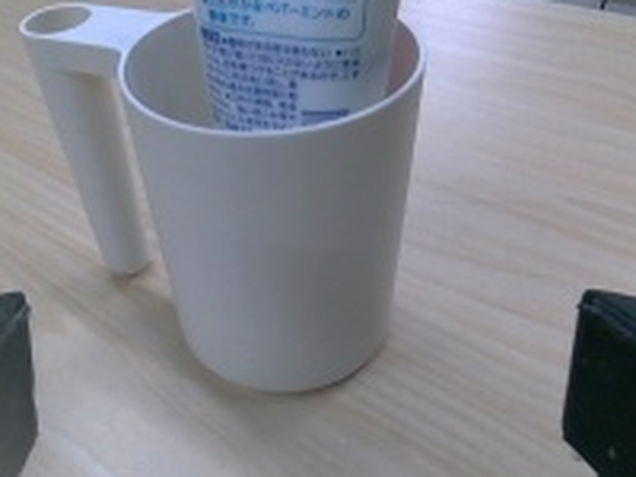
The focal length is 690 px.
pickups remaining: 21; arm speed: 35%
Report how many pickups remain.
21 pickups
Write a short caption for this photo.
Printed tube standing in a pale cup
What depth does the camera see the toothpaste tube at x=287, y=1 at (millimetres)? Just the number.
154
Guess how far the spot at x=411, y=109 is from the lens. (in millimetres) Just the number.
167
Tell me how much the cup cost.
I can't tell the cup's price from the photo.
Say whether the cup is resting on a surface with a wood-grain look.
Yes, it is.
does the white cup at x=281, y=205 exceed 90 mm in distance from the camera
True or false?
True.
